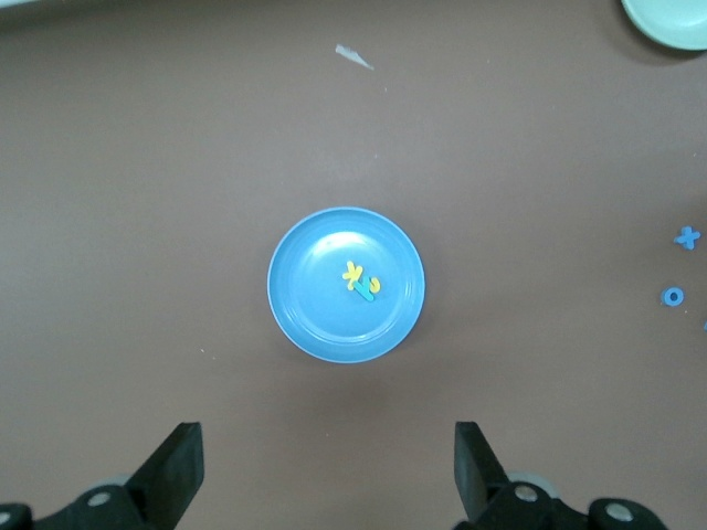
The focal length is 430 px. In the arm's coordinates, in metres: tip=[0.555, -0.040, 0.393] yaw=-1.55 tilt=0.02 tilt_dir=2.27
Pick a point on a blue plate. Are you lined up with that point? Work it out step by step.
Blue plate: pixel (345, 275)
Where the gripper would land: (354, 287)
Gap right in the picture ≈ -0.013 m
Gap up in the picture ≈ 0.015 m
Picture right, in the arm's axes = (cos(yaw), sin(yaw)) = (cos(-1.55), sin(-1.55)) = (0.021, -1.000)
Picture up, in the arm's axes = (-sin(yaw), cos(yaw)) = (1.000, 0.021)
Move = gap right × picture right + gap up × picture up = -0.013 × (0.021, -1.000) + 0.015 × (1.000, 0.021) = (0.015, 0.013) m
Target = tip + move = (0.555, -0.040) + (0.015, 0.013) = (0.570, -0.027) m
Length of the move = √(0.015² + 0.013²) = 0.01985 m
Lined up (within 0.02 m)? 0.01985 < 0.02, so yes
